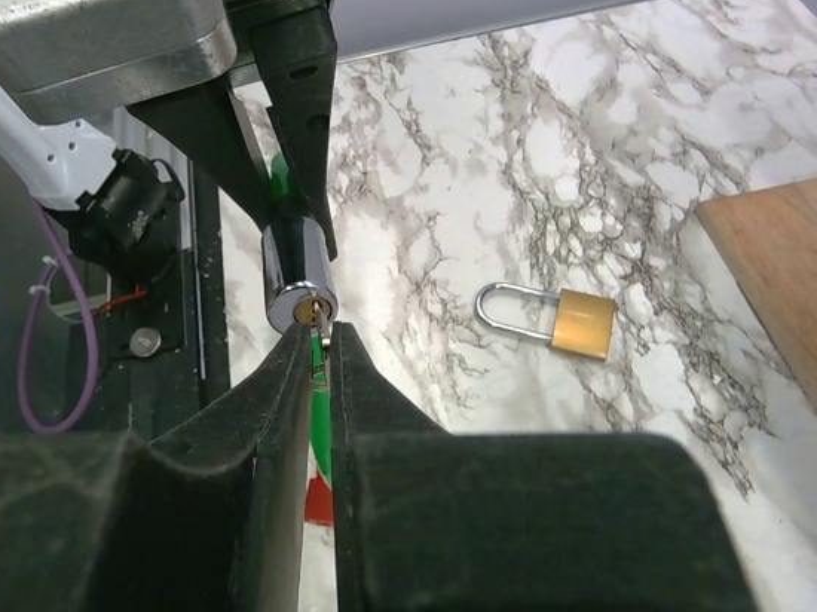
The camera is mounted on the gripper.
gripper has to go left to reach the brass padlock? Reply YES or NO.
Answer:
NO
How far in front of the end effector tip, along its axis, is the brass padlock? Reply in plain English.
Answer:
The fingertips would draw level with the brass padlock after a forward move of 20 cm.
